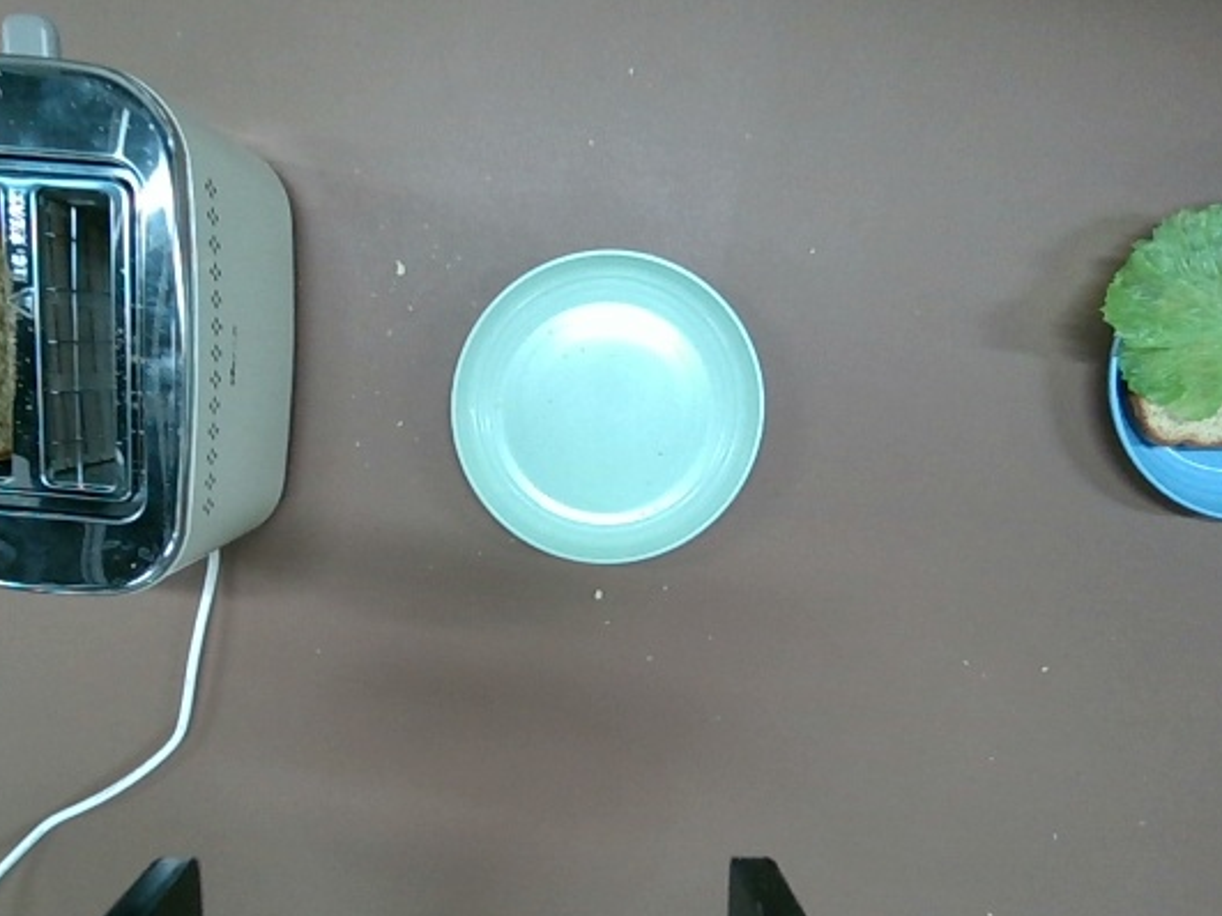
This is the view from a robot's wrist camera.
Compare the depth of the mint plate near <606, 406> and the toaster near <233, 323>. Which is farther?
the mint plate
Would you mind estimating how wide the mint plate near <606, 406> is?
roughly 20.1 cm
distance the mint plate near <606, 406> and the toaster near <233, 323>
roughly 24.0 cm
